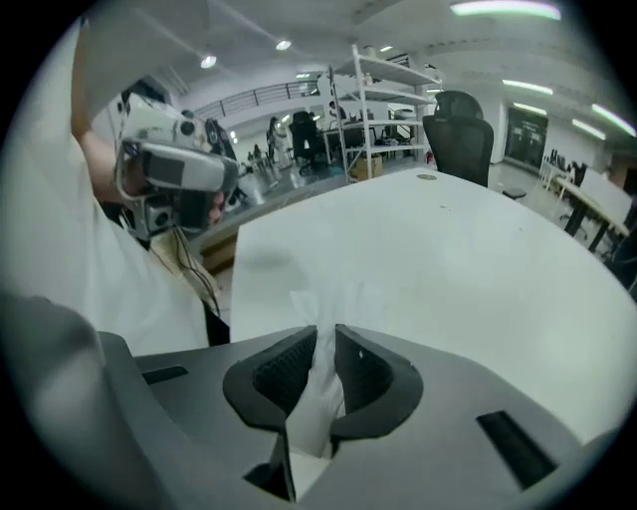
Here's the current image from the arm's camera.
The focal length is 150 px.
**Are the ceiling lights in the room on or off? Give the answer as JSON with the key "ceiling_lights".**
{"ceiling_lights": "on"}

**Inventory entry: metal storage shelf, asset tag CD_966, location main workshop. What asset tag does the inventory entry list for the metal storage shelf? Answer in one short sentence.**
The asset tag listed is CD_966.

**Is the separation between the tabletop at (449, 260) and the camera under 10 in? Write 1 for yes and 0 for no.**
1

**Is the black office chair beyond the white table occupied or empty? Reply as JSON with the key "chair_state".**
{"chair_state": "empty"}

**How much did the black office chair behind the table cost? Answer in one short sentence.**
I can't tell the chair's price from the photo.

